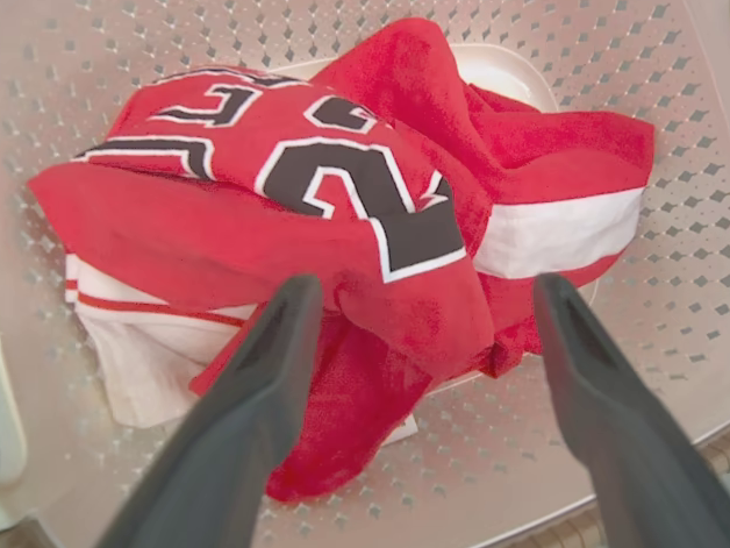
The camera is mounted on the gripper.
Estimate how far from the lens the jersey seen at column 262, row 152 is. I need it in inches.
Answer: 7.3 inches
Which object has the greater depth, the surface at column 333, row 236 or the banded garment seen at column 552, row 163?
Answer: the banded garment seen at column 552, row 163
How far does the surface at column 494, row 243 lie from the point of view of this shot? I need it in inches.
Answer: 9.4 inches
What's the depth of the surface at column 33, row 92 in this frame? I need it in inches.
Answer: 8.1 inches
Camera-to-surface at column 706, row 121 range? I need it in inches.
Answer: 9.0 inches
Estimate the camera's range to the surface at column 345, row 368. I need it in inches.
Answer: 8.1 inches
